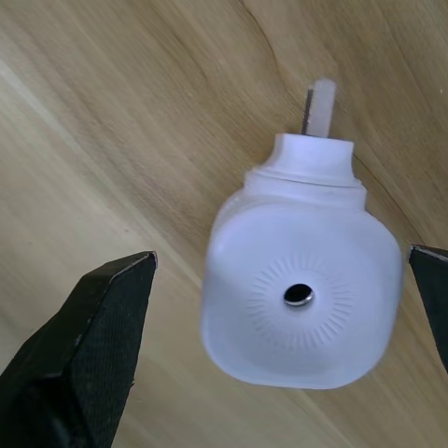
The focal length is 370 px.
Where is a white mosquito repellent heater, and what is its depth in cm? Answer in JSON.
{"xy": [300, 295], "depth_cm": 9.0}
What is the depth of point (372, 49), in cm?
11.0
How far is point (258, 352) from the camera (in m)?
0.091
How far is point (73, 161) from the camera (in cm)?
11.8
